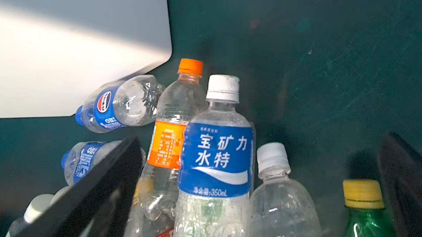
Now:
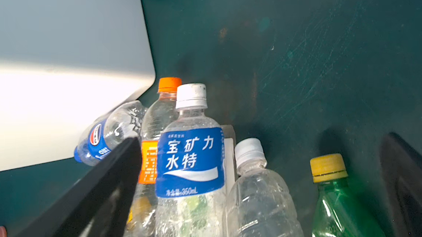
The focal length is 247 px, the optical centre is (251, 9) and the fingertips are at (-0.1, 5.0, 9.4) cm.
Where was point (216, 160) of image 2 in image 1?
[247, 163]
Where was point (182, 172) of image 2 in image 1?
[212, 170]
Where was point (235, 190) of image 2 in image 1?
[259, 197]
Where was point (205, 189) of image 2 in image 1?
[234, 193]
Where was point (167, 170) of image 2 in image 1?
[196, 165]
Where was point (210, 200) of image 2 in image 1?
[235, 204]
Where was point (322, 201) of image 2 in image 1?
[353, 228]
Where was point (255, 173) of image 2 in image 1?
[280, 182]
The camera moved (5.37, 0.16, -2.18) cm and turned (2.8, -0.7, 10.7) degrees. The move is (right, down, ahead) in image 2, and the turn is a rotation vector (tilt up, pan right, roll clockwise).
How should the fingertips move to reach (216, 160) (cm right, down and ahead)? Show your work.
Match in image 1: (247, 163)
Lens distortion: small
Without the rotation = (247, 163) rotated by (-2.8, 0.7, -10.7) degrees = (281, 178)
Parallax in x = 281 - 216 = 65 px
Pixels from centre = 281 - 251 = 30 px
Depth = (focal length × move right - pixels from centre × move ahead) / parallax = (247 × 5.37 - 30 × (-2.18)) / 65 = (1326.39 - (-65.4)) / 65 = 1391.79 / 65 = 21.4 cm
Right of the camera ≈ -3.0 cm
Down from the camera ≈ 12.3 cm
From the fingertips = (right, down, depth) - fingertips = (-3.0, 12.3, 21.4) - (-0.1, 5.0, 9.4) = (-2.9, 7.3, 12.0) cm
Between the fingers? no
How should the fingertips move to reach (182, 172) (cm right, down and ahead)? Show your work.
Match in image 1: (212, 170)
Lens distortion: small
Without the rotation = (212, 170) rotated by (-2.8, 0.7, -10.7) degrees = (246, 192)
Parallax in x = 246 - 182 = 64 px
Pixels from centre = 246 - 251 = -5 px
Depth = (focal length × move right - pixels from centre × move ahead) / parallax = (247 × 5.37 - (-5) × (-2.18)) / 64 = (1326.39 - 10.9) / 64 = 1315.49 / 64 = 20.6 cm
Right of the camera ≈ -5.8 cm
Down from the camera ≈ 12.8 cm
From the fingertips = (right, down, depth) - fingertips = (-5.8, 12.8, 20.6) - (-0.1, 5.0, 9.4) = (-5.7, 7.8, 11.2) cm
Between the fingers? no
